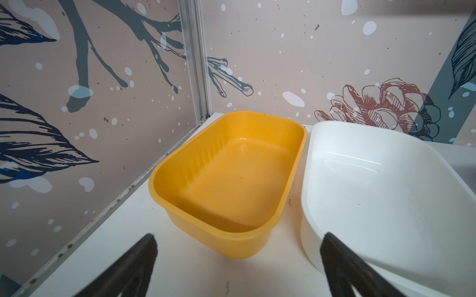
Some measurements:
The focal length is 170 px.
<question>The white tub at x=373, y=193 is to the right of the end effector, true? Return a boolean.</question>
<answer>true</answer>
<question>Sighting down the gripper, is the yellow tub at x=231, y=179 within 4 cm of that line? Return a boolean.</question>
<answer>false</answer>
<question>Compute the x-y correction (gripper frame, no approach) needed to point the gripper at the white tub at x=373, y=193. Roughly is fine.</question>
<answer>right by 0.21 m, down by 0.09 m</answer>
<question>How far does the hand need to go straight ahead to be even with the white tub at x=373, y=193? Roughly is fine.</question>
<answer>0.13 m</answer>
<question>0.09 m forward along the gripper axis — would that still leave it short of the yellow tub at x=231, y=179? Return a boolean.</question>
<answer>true</answer>
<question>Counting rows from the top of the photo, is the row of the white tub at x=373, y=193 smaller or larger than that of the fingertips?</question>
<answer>smaller</answer>
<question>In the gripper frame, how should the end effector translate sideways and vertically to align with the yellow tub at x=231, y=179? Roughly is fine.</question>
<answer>left by 0.01 m, down by 0.09 m</answer>
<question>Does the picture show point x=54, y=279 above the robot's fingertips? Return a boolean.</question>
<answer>false</answer>
